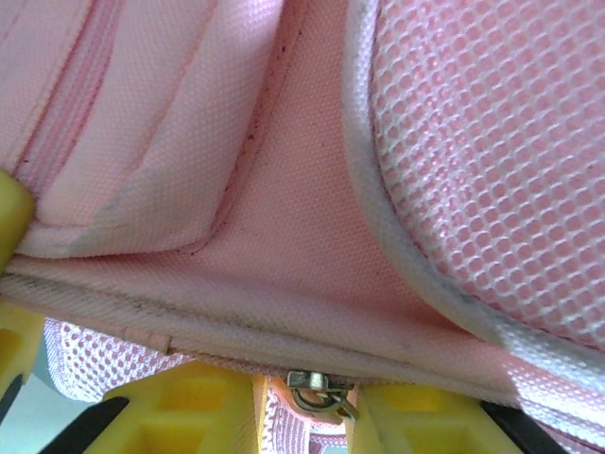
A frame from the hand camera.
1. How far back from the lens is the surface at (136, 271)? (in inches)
2.8 inches
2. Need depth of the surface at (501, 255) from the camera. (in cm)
6.1 centimeters
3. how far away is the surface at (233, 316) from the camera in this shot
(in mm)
68 millimeters
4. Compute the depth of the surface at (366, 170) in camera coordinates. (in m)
0.067 meters
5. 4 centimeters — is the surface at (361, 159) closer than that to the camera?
nope
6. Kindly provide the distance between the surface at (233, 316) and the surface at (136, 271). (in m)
0.021 meters
